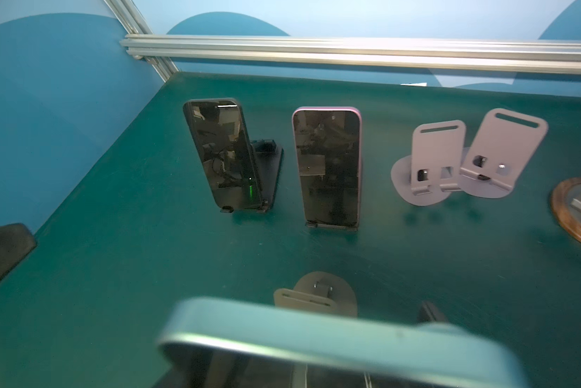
Teleop here, how wide is the pink phone @ (326, 128) so I can set the jaws, in metres? Round it.
0.07 m
How far away does the pink phone @ (326, 128) sit from the point where this was shot, in metres? Round it.
0.24 m
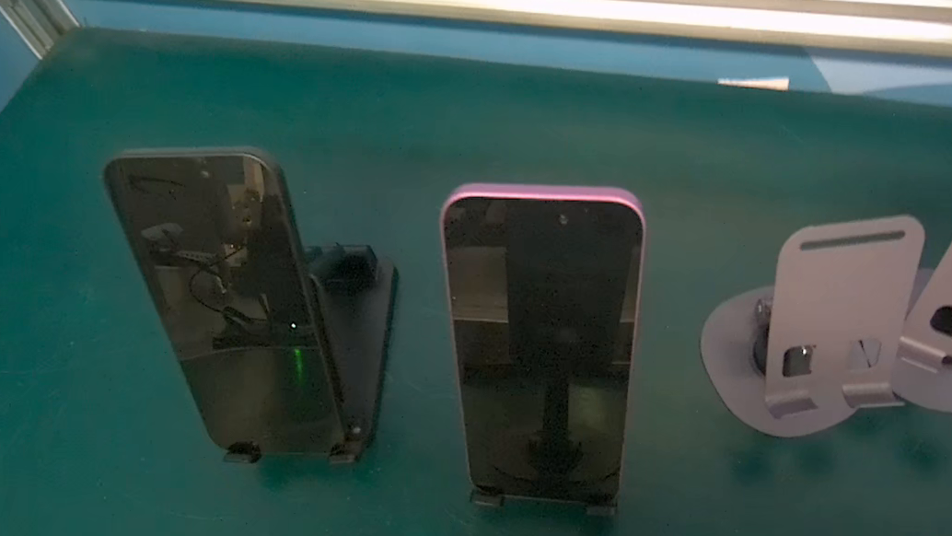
How far away does the pink phone @ (542, 248) sit from the point where this was shot, in metres? Round it.
0.22 m
